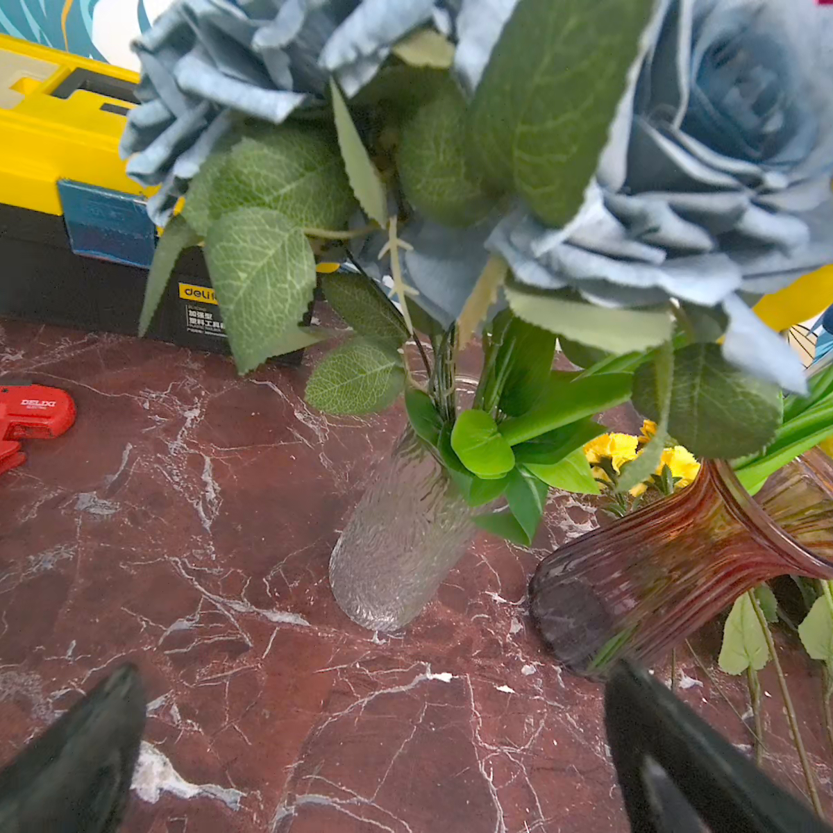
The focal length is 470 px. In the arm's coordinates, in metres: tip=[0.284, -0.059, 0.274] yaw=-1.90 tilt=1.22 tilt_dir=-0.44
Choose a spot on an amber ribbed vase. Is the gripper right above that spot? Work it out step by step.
Amber ribbed vase: at (642, 579)
Where the gripper would land: (241, 803)
Error right in the image: about 0.238 m
Error up in the image: about 0.111 m
Image right, in the arm's axes = (cos(yaw), sin(yaw)) = (cos(-1.90), sin(-1.90)) = (-0.323, -0.946)
Image up, in the arm's axes = (-sin(yaw), cos(yaw)) = (0.946, -0.323)
Move = error right * image right + error up * image up = 0.238 * (-0.323, -0.946) + 0.111 * (0.946, -0.323) = (0.028, -0.261) m
Target = tip + move = (0.284, -0.059) + (0.028, -0.261) = (0.312, -0.320) m
Length of the move = sqrt(0.028^2 + (-0.261)^2) = 0.262 m
Lined up (within 0.02 m)? 0.262 >= 0.02, so no
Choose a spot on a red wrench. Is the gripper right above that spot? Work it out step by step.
Red wrench: at (31, 411)
Where the gripper would land: (241, 803)
Error right in the image: about -0.210 m
Error up in the image: about 0.226 m
Image right, in the arm's axes = (cos(yaw), sin(yaw)) = (cos(-1.90), sin(-1.90)) = (-0.323, -0.946)
Image up, in the arm's axes = (-sin(yaw), cos(yaw)) = (0.946, -0.323)
Move = error right * image right + error up * image up = -0.210 * (-0.323, -0.946) + 0.226 * (0.946, -0.323) = (0.282, 0.126) m
Target = tip + move = (0.284, -0.059) + (0.282, 0.126) = (0.566, 0.067) m
Length of the move = sqrt(0.282^2 + 0.126^2) = 0.309 m
Lined up (within 0.02 m)? 0.309 >= 0.02, so no
